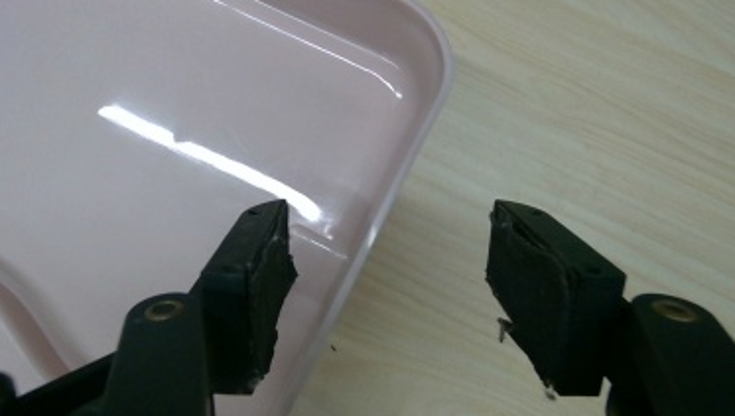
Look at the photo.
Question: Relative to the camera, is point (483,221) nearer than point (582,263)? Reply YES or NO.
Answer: NO

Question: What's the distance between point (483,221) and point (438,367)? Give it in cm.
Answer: around 7.4 cm

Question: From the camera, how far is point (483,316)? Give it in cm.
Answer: around 21.1 cm

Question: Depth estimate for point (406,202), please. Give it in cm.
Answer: around 21.7 cm

